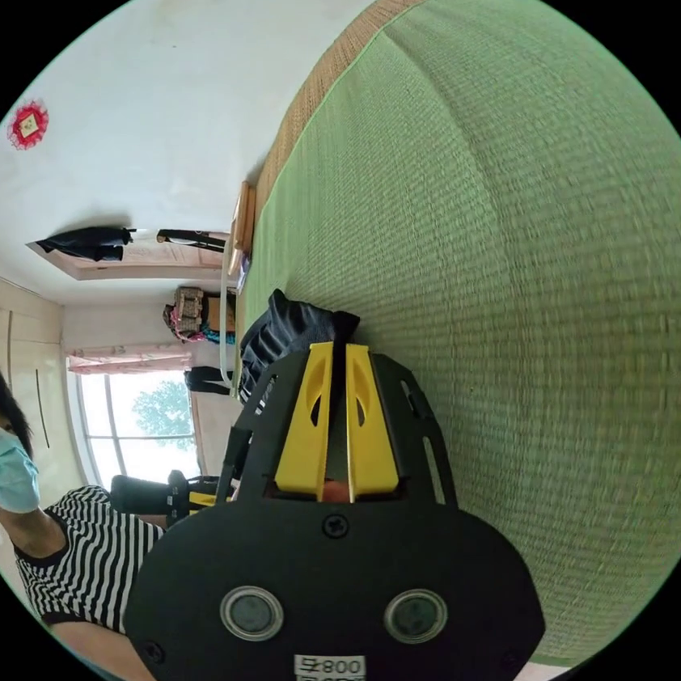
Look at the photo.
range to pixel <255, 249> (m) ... 0.72
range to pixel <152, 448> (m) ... 2.53
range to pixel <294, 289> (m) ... 0.37
